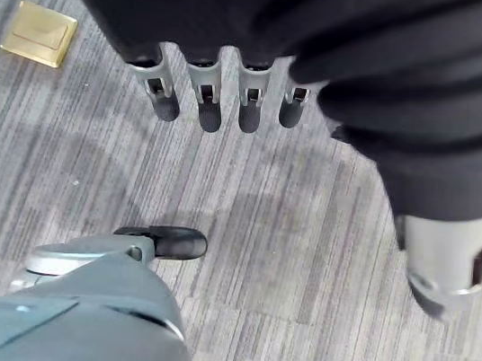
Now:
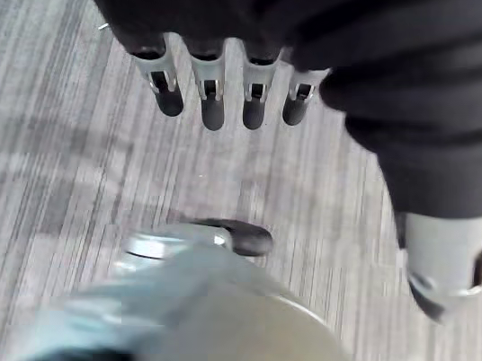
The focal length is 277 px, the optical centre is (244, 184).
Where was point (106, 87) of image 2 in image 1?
[195, 160]
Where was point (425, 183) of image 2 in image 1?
on the gripper
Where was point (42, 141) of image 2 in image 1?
[137, 211]
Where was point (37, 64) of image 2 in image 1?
[136, 137]
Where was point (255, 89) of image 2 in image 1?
on the gripper
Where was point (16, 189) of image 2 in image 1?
hidden
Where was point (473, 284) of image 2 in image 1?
on the gripper
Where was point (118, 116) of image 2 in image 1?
[203, 189]
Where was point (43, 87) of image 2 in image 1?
[140, 159]
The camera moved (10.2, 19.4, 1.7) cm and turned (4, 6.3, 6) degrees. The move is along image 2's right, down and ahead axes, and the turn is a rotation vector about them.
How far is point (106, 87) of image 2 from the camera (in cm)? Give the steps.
Match in image 1: (195, 160)
Lens distortion: small
With the camera's turn undone = (195, 160) rotated by (-4, -6.3, -6) degrees = (162, 186)
Disparity in y = 186 − 87 = 99 px
Pixels from centre = 186 − 184 = 2 px
Depth = (focal length × move down − pixels from centre × move ahead) / disparity = (277 × 19.4 − 2 × 1.7) / 99 = (5373.8 − 3.4) / 99 = 5370.4 / 99 = 54.2 cm
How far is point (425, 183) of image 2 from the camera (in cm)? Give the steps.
Match in image 1: it moves with the camera, so can't triangulate
Depth ≈ 5.4 cm
